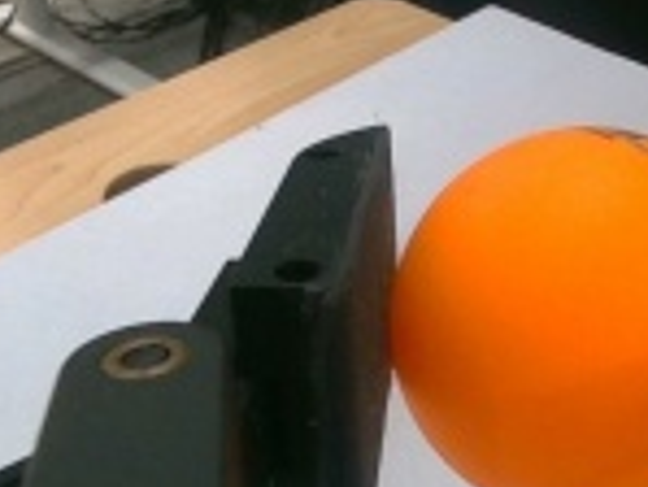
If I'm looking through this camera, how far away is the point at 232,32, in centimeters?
210.8

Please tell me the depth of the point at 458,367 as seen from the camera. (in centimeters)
9.5

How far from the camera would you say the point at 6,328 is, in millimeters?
383

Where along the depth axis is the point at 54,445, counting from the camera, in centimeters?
7.0

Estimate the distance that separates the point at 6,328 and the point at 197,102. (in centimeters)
21.7

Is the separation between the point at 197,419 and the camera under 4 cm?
No

